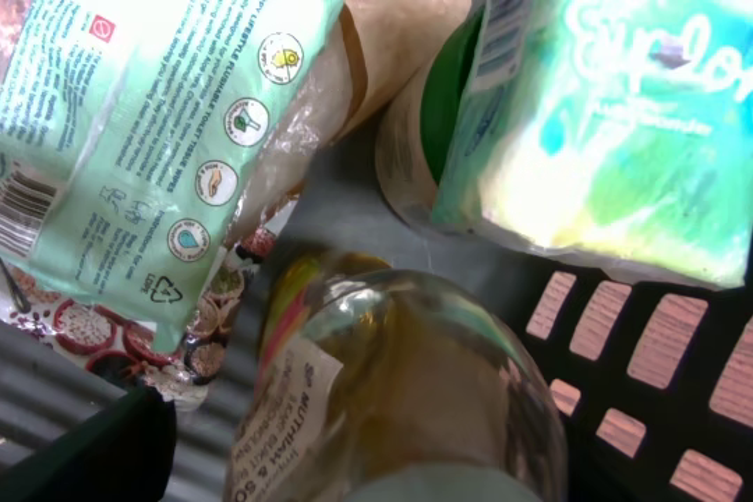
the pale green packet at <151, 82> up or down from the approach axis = up
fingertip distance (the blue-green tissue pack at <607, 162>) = 2.8 inches
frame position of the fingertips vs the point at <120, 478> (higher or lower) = higher
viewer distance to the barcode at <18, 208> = 5.0 inches
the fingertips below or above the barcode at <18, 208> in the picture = below
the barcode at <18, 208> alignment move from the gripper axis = 3.3 inches to the left / 1.1 inches up
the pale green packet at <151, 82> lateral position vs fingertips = 1.7 inches to the left
